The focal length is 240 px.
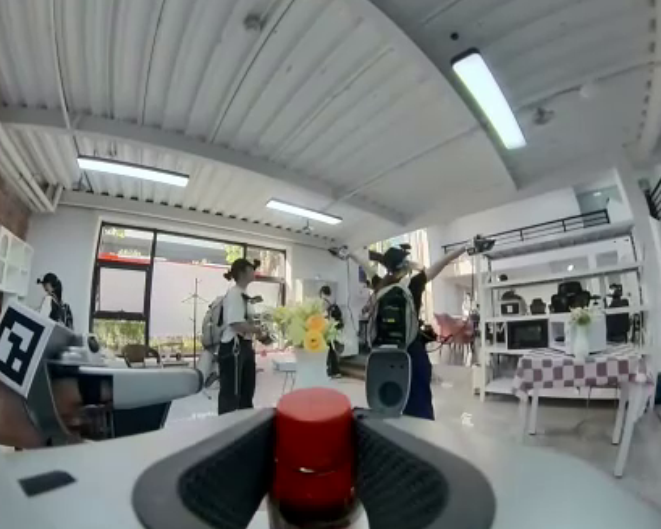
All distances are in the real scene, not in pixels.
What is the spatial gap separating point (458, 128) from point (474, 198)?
153.0 centimetres

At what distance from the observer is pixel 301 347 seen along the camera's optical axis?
481mm

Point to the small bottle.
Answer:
(315, 500)

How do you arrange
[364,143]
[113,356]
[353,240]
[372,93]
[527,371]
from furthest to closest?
[353,240]
[113,356]
[364,143]
[372,93]
[527,371]

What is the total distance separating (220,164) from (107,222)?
8.477 feet

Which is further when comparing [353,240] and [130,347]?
[353,240]

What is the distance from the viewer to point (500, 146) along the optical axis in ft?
7.590

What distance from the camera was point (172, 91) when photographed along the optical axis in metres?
1.596

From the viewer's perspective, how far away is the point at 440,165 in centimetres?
285.1

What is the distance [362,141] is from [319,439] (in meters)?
2.832

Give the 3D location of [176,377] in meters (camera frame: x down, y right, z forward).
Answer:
(0.097, -0.132, 0.173)

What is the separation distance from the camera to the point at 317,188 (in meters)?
3.189

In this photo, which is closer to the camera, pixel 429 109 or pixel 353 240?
pixel 429 109

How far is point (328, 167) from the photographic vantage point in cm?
299.0

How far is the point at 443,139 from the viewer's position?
2424 millimetres

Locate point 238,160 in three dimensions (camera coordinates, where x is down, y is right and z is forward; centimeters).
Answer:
(-116.3, -100.3, 249.7)

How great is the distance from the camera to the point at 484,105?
1.496 metres

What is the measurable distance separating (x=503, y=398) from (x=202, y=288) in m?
4.828
